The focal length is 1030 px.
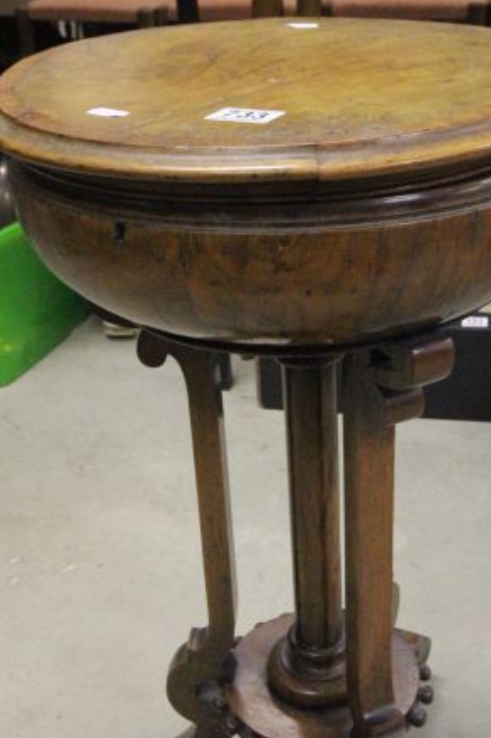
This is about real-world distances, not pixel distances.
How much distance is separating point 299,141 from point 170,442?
1.29m

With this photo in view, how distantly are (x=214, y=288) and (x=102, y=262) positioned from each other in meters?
0.08

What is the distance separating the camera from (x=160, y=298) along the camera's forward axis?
2.16 feet

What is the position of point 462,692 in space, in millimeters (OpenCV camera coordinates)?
(269, 401, 1244)

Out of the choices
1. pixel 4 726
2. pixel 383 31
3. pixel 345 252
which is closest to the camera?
pixel 345 252

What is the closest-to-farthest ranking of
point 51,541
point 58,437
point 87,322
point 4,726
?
point 4,726 → point 51,541 → point 58,437 → point 87,322

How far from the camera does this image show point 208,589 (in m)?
1.01

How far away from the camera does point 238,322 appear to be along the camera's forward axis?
0.66 metres

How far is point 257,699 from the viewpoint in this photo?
1.00m

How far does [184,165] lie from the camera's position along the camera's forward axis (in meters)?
0.59

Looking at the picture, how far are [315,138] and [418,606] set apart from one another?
0.94 meters

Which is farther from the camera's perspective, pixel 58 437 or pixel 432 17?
pixel 432 17

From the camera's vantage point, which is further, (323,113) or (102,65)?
(102,65)

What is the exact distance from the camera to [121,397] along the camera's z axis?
2.02m

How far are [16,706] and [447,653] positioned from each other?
1.81ft

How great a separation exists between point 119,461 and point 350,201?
1.25 m

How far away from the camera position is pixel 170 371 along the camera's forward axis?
211cm

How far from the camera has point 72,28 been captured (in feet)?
11.5

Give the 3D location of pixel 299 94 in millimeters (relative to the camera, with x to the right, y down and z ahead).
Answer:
(37, -185, 706)

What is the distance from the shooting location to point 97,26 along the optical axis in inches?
126

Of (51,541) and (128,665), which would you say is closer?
(128,665)

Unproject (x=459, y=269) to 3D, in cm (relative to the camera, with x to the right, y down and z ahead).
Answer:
(13, -6, 64)

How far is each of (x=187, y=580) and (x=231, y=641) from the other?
0.46 metres
